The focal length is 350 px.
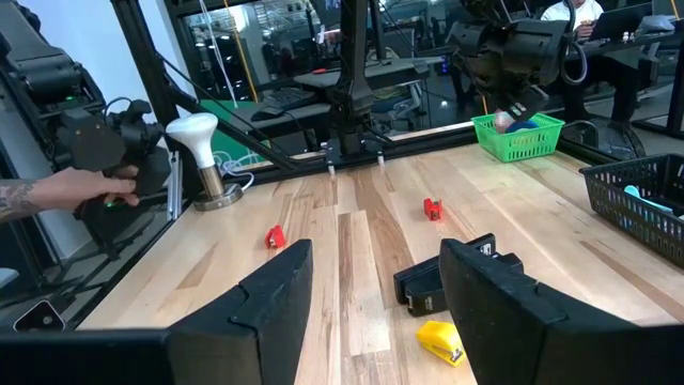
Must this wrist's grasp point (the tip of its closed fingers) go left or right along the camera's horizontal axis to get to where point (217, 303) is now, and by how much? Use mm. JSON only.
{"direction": "left", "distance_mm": 36}

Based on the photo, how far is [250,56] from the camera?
8.672 feet

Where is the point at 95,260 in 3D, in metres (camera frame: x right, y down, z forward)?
(-1.781, 0.455, 2.401)

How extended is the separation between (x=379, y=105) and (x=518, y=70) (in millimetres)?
2808

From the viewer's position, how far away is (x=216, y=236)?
56.4 cm

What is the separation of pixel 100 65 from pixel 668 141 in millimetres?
3987

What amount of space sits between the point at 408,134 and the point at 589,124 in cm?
36.4

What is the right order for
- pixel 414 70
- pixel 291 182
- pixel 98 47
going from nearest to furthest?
pixel 291 182
pixel 414 70
pixel 98 47

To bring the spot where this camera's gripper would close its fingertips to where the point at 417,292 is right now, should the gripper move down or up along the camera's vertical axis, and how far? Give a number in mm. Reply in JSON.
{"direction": "down", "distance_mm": 69}

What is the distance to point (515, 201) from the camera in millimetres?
483

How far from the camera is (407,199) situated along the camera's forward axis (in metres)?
0.557

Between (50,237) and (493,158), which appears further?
(50,237)

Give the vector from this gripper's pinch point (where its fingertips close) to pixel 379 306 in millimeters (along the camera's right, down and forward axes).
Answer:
(19, 92, 235)

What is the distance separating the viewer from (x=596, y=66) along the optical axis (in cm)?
254.1

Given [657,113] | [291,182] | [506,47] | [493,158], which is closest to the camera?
[506,47]

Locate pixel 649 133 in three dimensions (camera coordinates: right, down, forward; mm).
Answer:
(2397, -499, 2747)

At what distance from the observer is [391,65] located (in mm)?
1269

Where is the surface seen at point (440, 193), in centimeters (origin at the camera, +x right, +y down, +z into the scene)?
(14.6, -0.4, 55.4)

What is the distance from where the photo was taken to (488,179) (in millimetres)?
570

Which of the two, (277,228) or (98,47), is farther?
(98,47)

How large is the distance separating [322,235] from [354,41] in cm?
36.8

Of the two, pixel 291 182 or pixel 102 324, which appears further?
pixel 291 182

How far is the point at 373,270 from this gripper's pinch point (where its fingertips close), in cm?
30.1

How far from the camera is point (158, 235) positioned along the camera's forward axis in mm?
607

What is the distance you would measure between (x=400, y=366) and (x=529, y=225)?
0.254m

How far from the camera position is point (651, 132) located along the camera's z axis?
2.738m

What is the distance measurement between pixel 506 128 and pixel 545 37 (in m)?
0.243
